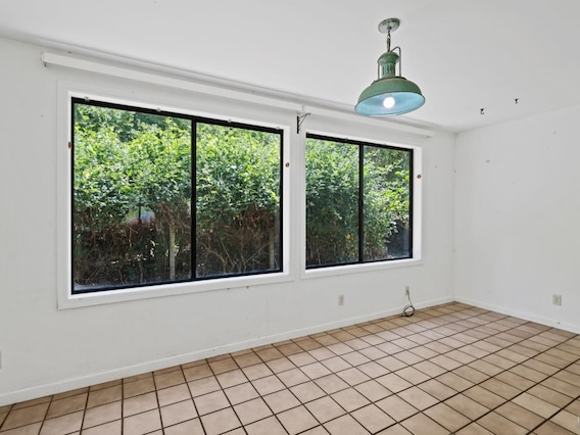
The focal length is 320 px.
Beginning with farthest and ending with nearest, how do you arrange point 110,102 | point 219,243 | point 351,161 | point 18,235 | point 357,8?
1. point 351,161
2. point 219,243
3. point 110,102
4. point 18,235
5. point 357,8

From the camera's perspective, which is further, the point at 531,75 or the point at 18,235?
the point at 531,75

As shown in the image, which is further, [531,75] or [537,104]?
[537,104]

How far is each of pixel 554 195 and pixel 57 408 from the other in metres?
4.99

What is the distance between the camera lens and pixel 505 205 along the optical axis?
13.3ft

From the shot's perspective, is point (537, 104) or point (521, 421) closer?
point (521, 421)

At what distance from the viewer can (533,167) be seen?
3.81m

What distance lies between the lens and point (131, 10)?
183 centimetres

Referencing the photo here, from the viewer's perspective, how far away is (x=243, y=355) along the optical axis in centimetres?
289

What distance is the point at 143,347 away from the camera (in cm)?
256

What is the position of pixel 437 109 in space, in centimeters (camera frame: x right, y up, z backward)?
(164, 120, -359)

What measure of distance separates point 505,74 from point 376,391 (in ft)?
8.90

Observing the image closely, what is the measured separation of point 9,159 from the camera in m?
2.14

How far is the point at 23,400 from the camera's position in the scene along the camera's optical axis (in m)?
2.17

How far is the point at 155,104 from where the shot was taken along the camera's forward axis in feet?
8.55

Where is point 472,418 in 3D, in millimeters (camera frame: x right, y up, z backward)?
(1151, -1268, -2041)

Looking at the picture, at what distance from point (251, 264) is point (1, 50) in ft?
8.13

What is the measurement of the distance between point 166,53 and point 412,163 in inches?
132

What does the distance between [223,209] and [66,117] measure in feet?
4.65

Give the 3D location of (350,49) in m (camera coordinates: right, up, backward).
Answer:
(0.43, 1.19, -2.28)

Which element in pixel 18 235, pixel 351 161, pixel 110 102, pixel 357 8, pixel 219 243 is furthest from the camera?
pixel 351 161

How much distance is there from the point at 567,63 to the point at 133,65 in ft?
11.0

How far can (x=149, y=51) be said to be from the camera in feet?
7.51
